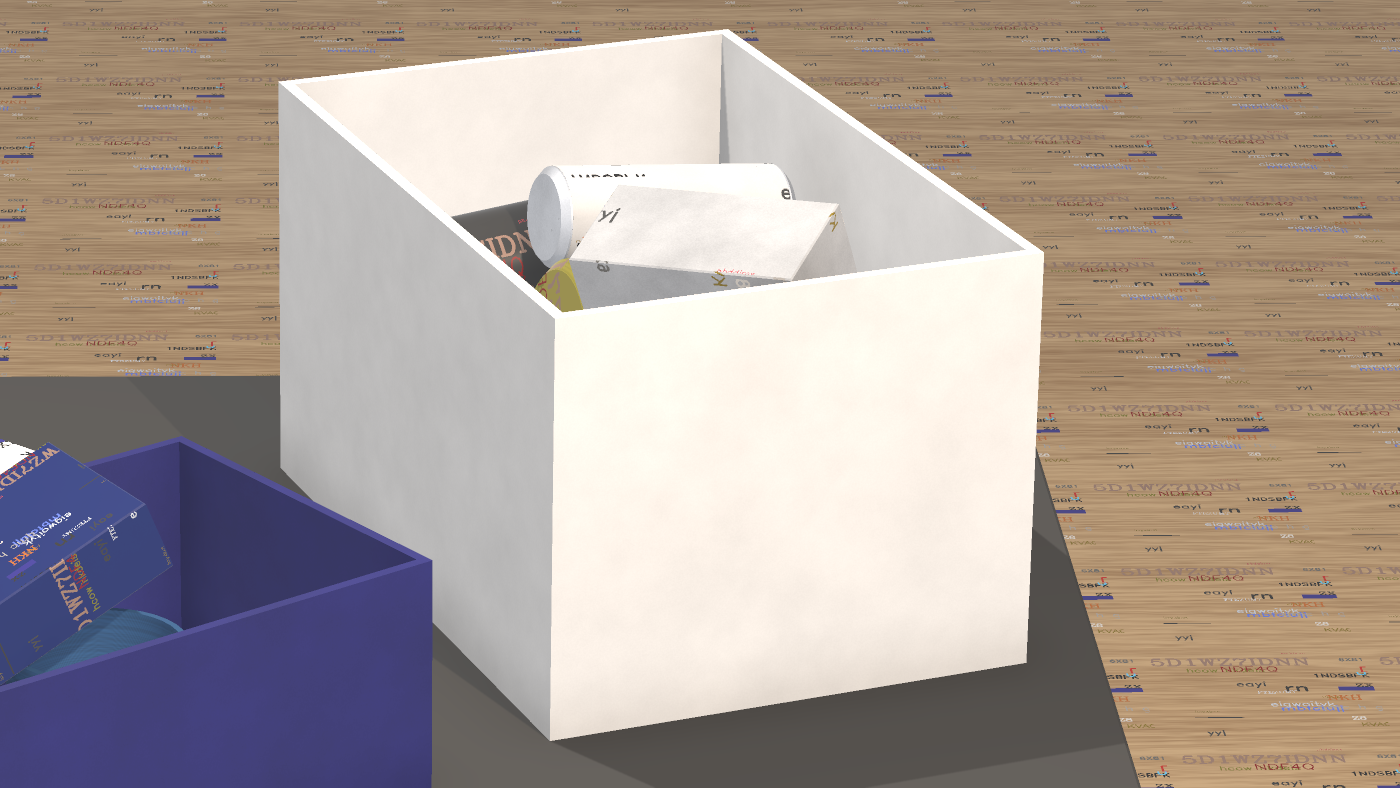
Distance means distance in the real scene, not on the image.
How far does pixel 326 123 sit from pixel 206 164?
249.8cm

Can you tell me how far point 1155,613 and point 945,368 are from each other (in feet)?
5.68

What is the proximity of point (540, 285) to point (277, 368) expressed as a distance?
2.04 meters

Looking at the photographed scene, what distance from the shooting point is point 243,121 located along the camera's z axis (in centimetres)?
572.2

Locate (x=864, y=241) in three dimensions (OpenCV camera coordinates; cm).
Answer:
(8.6, -7.9, 313.8)

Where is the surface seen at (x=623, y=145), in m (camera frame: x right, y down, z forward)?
(-0.042, -0.135, 3.273)

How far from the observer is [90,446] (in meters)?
3.29

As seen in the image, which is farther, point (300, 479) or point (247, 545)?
point (300, 479)

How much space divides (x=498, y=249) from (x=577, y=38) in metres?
2.85

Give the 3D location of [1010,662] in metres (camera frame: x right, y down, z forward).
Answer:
(0.156, 0.135, 3.036)

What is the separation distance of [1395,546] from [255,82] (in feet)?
4.87

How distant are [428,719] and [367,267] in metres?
0.32

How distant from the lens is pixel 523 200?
326.0 cm

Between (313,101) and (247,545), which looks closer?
(247,545)

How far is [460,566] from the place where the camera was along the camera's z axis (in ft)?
9.92

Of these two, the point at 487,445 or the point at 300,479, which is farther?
the point at 300,479

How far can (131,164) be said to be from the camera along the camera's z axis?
560.0 centimetres

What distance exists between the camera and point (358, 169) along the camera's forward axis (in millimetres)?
3086

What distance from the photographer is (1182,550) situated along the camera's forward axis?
15.701ft

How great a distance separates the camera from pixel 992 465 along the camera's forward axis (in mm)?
2990

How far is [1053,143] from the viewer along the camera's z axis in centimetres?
571.0
